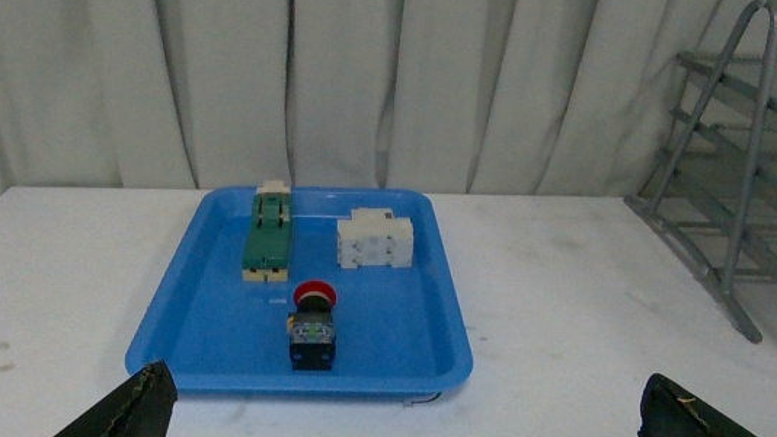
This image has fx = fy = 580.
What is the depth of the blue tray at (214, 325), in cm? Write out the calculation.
Physical size ≈ 25.9 cm
Edges: (159, 288), (454, 294)
Size in the image = √((454 - 159)² + (294 - 288)²) = 295 px
Depth = focal length × physical size / size in the image = 580 × 25.9 / 295 = 50.9 cm
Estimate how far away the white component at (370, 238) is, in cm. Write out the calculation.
Physical size ≈ 7.4 cm
Edges: (338, 238), (412, 238)
Size in the image = 412 - 338 = 74 px
Depth = focal length × physical size / size in the image = 580 × 7.4 / 74 = 58.0 cm
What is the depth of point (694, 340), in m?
0.512
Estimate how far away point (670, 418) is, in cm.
9.1
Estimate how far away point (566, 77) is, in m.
0.667
